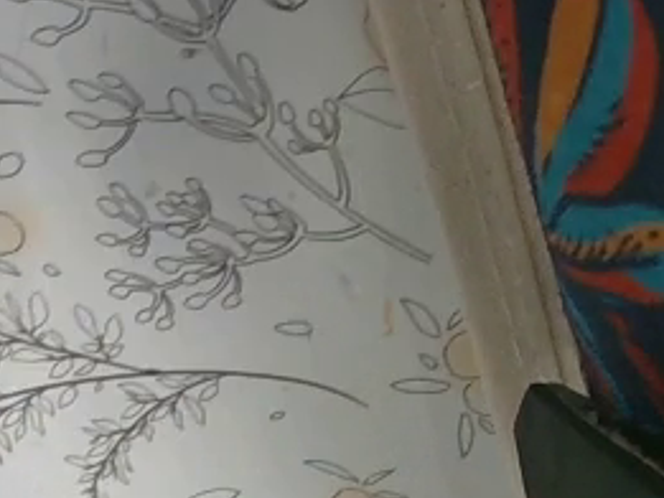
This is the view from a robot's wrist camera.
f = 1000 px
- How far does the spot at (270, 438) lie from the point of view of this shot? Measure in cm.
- ~20.1 centimeters.
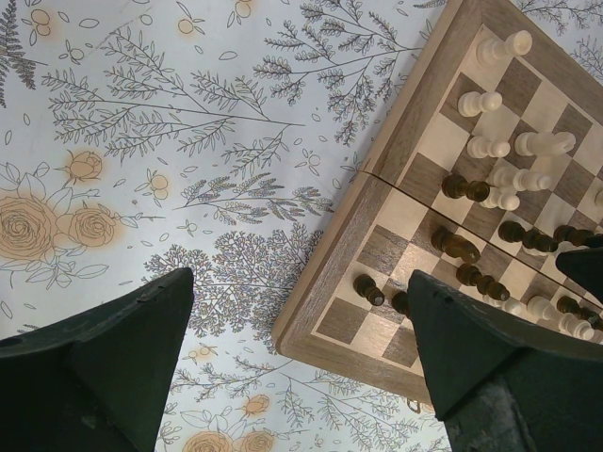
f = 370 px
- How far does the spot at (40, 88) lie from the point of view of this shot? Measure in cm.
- ~21.3 centimeters.
